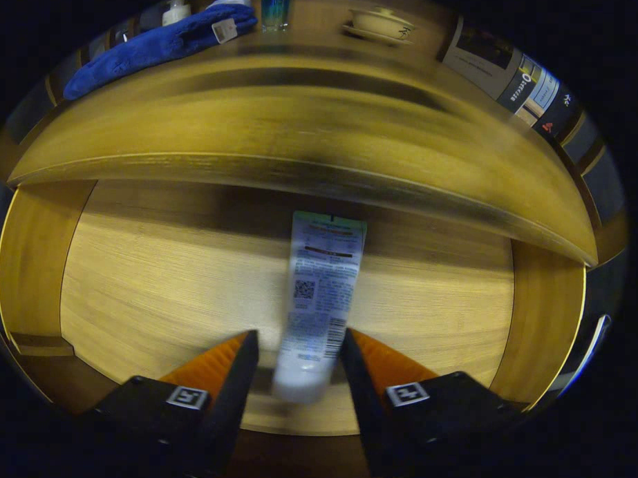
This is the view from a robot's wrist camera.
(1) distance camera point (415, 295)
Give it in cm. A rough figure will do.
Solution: Around 15 centimeters.
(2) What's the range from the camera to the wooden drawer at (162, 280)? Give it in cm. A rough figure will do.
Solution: I'd say 13 centimeters.
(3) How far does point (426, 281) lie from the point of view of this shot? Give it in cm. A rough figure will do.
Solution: 15 centimeters from the camera.
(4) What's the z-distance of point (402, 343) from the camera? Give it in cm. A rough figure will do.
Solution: It's about 14 centimeters away.
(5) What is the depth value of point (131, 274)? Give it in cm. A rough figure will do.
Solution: That's 13 centimeters.
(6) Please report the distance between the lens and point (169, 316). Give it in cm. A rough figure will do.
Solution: 13 centimeters, roughly.
